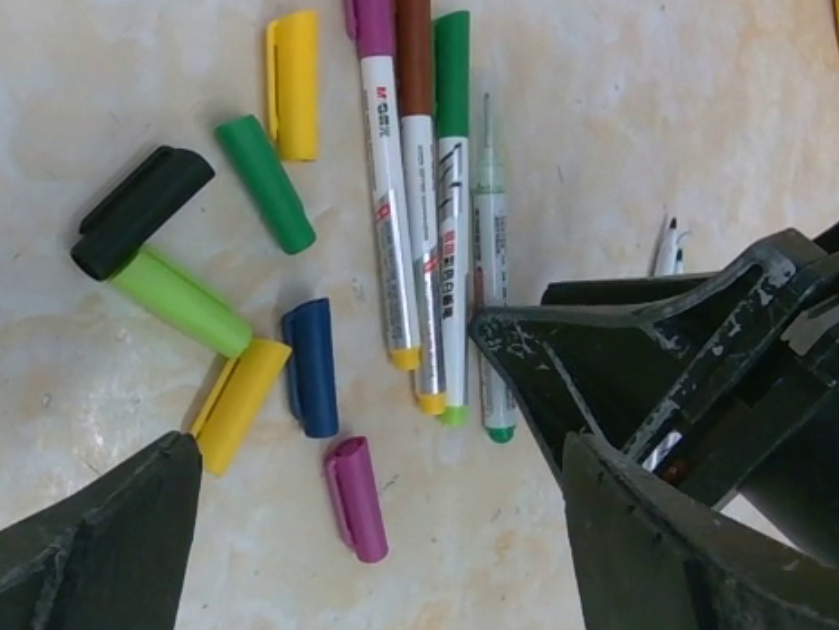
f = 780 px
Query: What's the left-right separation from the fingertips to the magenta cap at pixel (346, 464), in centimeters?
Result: Close to 1.0 cm to the left.
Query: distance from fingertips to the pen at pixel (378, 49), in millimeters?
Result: It measures 143 mm.
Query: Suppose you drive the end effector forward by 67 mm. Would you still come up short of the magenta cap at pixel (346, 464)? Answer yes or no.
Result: No.
